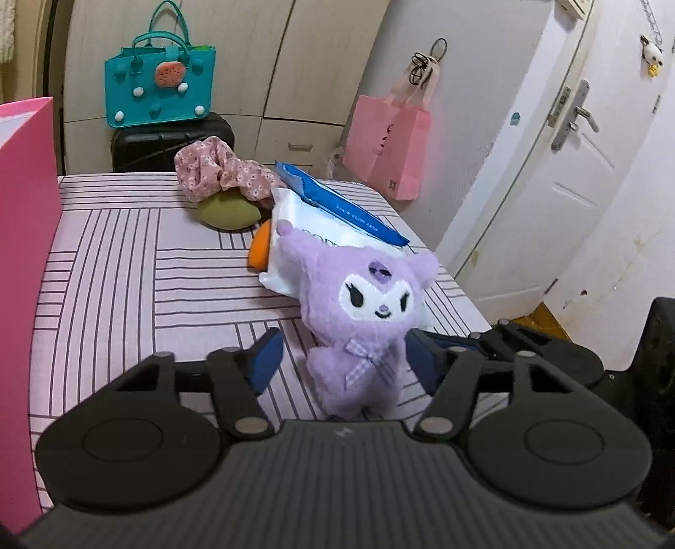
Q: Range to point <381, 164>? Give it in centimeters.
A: 89.9
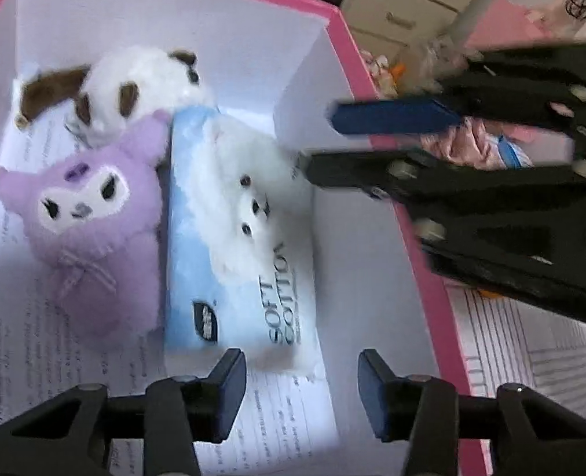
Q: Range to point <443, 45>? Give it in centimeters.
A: 116.1
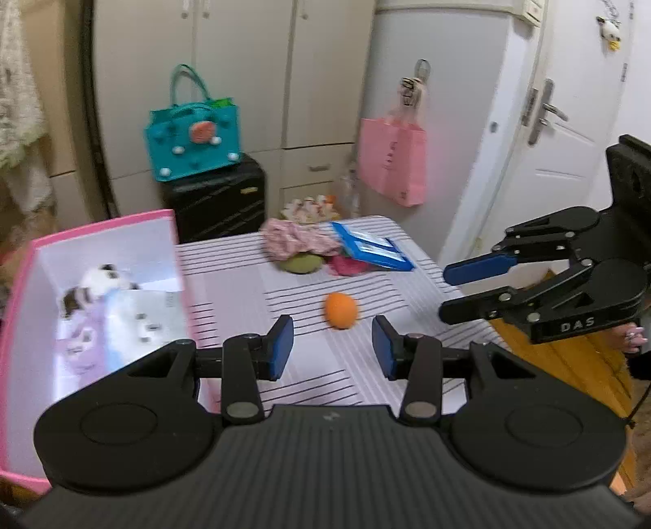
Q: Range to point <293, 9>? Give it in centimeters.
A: 83.3
